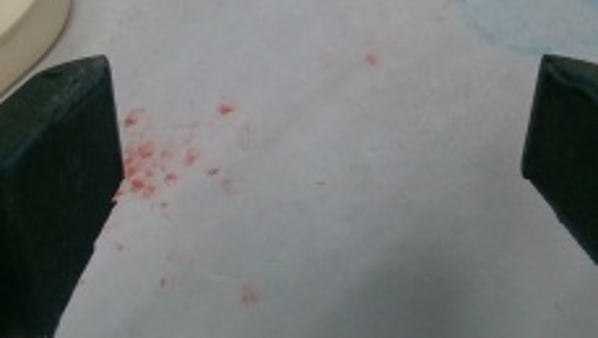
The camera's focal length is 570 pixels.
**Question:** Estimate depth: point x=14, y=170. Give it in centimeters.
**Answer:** 7.2 cm

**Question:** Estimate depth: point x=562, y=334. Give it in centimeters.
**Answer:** 11.8 cm

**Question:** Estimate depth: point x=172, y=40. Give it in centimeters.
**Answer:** 19.1 cm

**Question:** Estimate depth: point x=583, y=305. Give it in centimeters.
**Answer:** 11.9 cm

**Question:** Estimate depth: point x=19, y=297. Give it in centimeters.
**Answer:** 7.6 cm

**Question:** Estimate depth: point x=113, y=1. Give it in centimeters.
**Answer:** 21.1 cm

